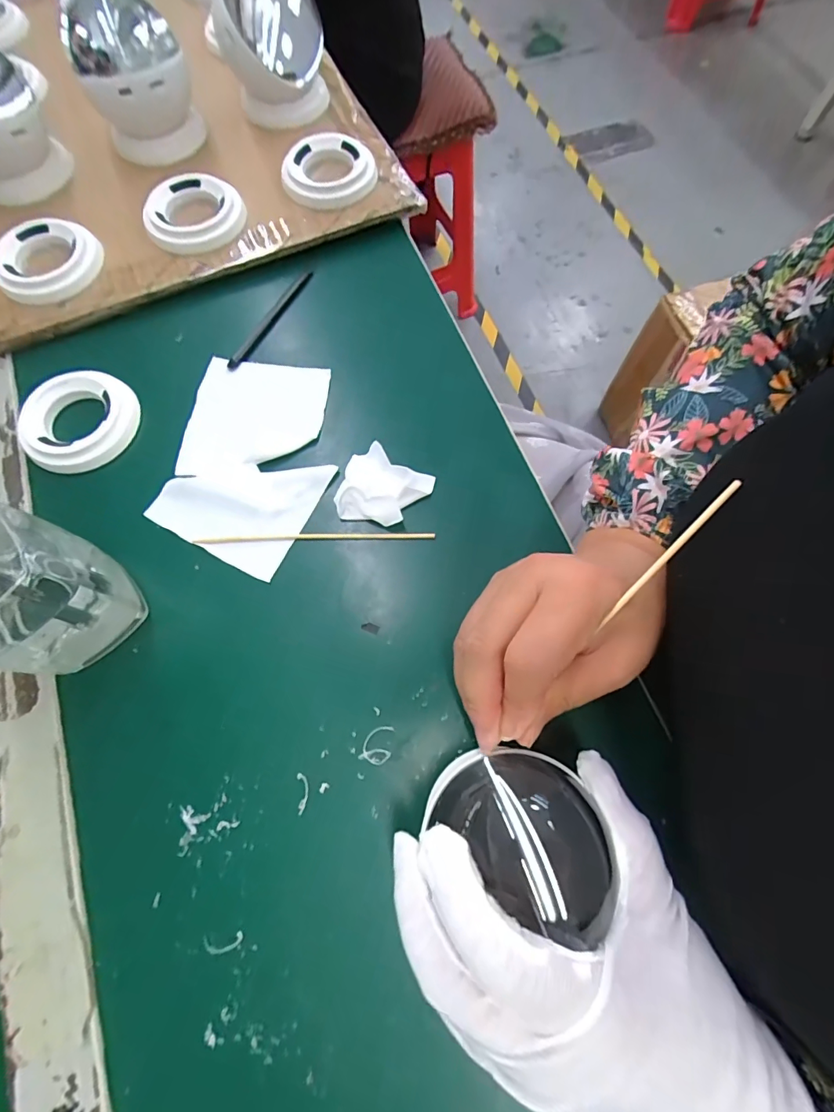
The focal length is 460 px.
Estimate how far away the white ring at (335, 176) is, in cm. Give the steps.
Opposite edges: (280, 171), (377, 171)
Physical size ≈ 7.6 cm
Size in the image = 377 - 280 = 97 px
Depth = focal length · physical size / size in the image = 460 · 7.6 / 97 = 36.0 cm
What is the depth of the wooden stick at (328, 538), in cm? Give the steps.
Opposite edges: (193, 541), (436, 535)
Physical size ≈ 14.8 cm
Size in the image = √((436 - 193)² + (541 - 535)²) = 243 px
Depth = focal length · physical size / size in the image = 460 · 14.8 / 243 = 28.0 cm
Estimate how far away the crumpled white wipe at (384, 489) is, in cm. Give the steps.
Opposite edges: (352, 455), (422, 499)
Physical size ≈ 5.1 cm
Size in the image = √((422 - 352)² + (499 - 455)²) = 83 px
Depth = focal length · physical size / size in the image = 460 · 5.1 / 83 = 28.3 cm
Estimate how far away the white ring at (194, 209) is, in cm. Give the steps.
Opposite edges: (142, 214), (247, 214)
Physical size ≈ 7.9 cm
Size in the image = 247 - 142 = 105 px
Depth = focal length · physical size / size in the image = 460 · 7.9 / 105 = 34.6 cm
